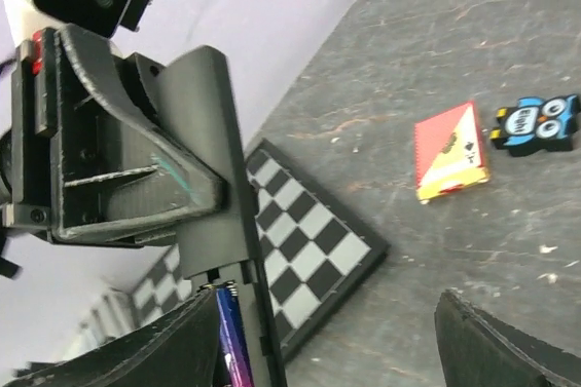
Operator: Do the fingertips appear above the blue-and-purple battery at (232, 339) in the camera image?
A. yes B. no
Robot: A. yes
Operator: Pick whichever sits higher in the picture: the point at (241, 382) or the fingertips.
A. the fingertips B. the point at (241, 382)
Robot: A. the fingertips
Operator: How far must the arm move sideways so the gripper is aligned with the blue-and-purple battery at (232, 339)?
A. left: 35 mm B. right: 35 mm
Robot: A. left: 35 mm
